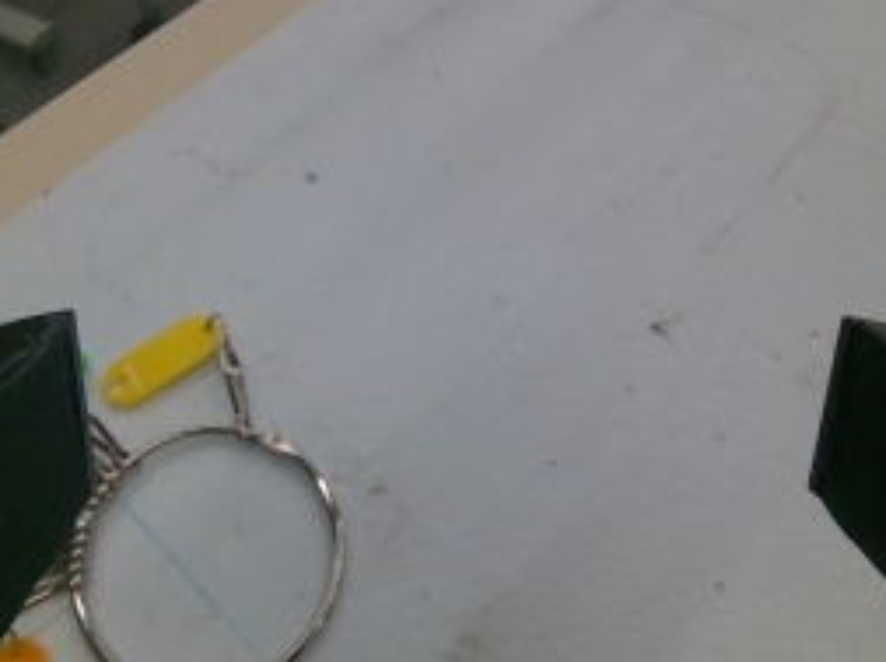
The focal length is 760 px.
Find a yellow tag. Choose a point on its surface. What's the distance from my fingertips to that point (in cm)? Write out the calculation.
Where the fingertips would meet: pixel (440, 351), depth ≈ 11.4 cm
Yellow tag: pixel (169, 355), depth ≈ 28.7 cm
Ahead = object depth - fingertip depth = 28.7 - 11.4 = 17.3 cm
Right of the fingertips ≈ -8.7 cm
Down from the fingertips ≈ 1.3 cm
Distance = √(ahead² + right² + down²) = √(17.3² + (-8.7)² + 1.3²) = 19.4 cm
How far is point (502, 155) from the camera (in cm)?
32.8
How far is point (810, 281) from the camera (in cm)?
27.6
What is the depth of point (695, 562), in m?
0.227
